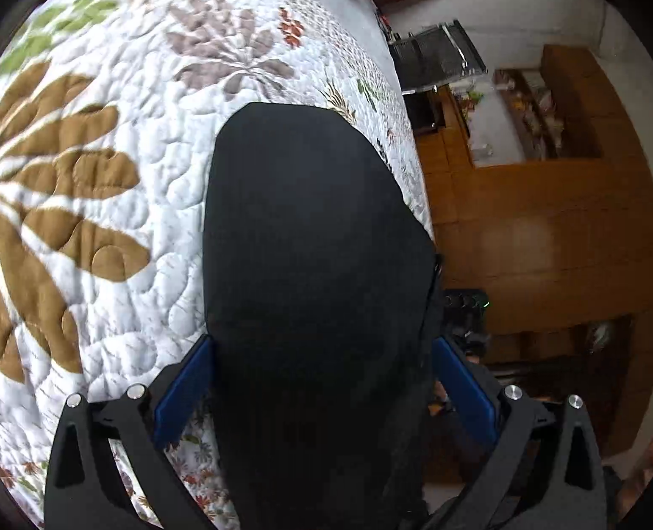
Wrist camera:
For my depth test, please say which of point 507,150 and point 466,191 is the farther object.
point 507,150
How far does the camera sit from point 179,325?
111mm
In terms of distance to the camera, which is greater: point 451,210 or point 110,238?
point 451,210
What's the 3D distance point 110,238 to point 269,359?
97mm
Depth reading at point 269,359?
124mm
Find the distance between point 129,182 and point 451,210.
1890mm
